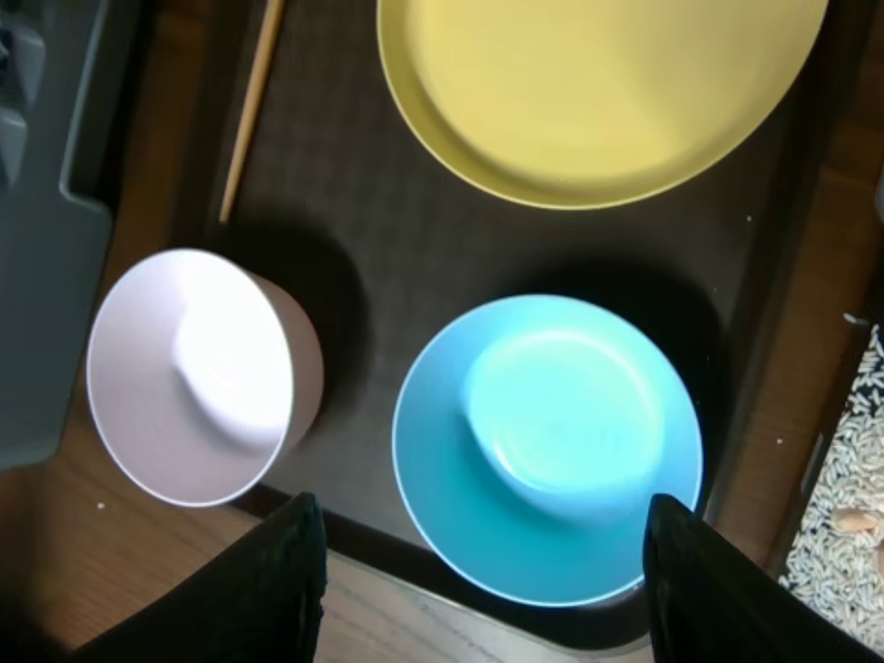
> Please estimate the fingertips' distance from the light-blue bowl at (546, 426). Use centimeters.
17.5 cm.
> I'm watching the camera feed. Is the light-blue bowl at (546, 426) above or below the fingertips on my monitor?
Above.
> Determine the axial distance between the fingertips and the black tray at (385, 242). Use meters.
0.213 m.
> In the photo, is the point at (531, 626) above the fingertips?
No.
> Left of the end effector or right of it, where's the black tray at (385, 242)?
Left.
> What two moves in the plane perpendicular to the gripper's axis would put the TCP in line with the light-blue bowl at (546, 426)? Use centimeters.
Right by 3.0 cm, down by 7.9 cm.
